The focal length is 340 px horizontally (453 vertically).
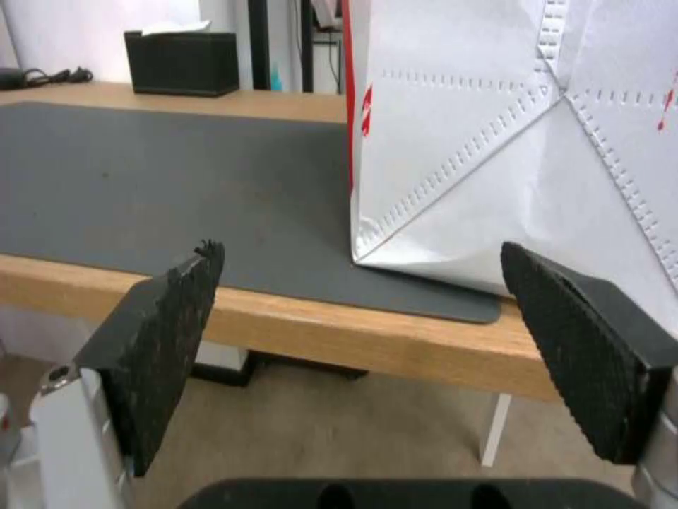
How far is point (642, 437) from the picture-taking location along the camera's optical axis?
77 millimetres

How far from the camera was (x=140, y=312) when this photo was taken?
0.088 metres

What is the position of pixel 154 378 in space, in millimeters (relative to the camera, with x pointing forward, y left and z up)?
(87, 47, -24)

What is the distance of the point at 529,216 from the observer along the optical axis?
21.9cm

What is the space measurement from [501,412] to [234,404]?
0.849m

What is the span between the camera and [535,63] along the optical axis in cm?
19.6

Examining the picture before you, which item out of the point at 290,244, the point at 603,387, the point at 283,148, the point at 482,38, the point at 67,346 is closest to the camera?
the point at 603,387

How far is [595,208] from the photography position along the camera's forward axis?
8.06 inches

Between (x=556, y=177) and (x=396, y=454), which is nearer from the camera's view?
(x=556, y=177)

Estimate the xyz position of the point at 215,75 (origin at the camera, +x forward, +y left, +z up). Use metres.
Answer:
(0.749, 0.271, 0.288)

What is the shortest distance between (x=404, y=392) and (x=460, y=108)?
1109mm

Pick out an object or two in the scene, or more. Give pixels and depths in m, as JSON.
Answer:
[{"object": "bag", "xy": [508, 141], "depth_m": 0.211}]

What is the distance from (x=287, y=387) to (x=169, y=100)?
2.634 feet

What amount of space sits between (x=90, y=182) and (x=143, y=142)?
0.124 metres

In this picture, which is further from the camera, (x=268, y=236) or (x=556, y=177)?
(x=268, y=236)

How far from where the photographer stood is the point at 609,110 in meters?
0.189

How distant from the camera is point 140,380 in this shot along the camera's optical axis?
0.081 meters

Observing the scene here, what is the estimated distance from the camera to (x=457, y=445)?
1.086 m
